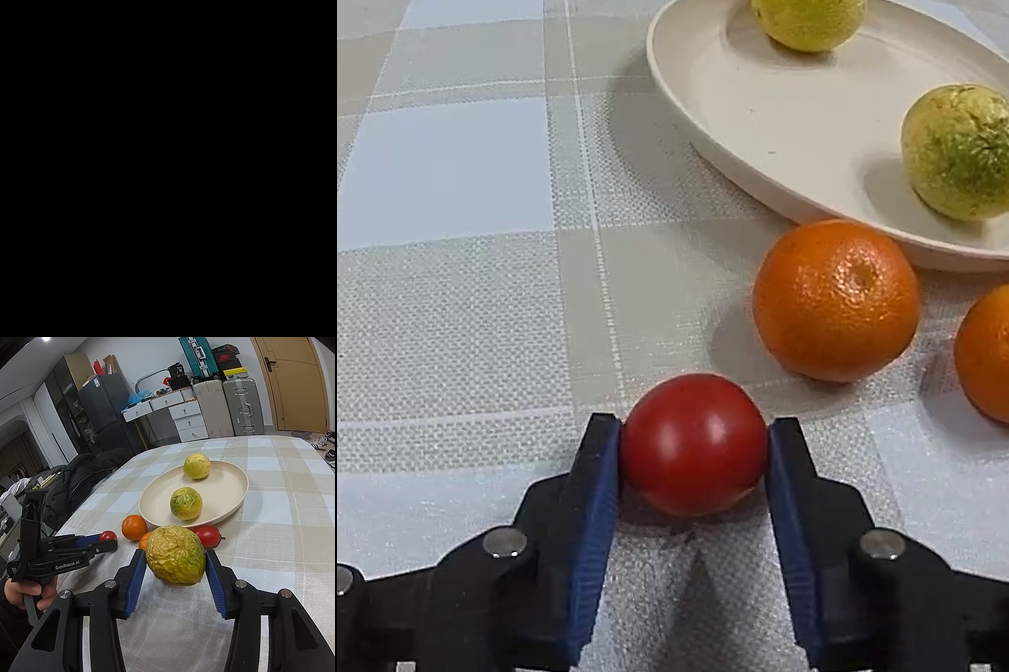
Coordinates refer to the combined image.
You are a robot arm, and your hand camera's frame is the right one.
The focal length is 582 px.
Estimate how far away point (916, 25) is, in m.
0.308
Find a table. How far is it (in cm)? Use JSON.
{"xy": [378, 219], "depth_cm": 18.4}
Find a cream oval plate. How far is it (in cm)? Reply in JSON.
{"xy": [709, 87], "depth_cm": 25.1}
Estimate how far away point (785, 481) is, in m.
0.095
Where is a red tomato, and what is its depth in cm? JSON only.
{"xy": [694, 443], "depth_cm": 10.0}
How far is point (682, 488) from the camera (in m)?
0.102
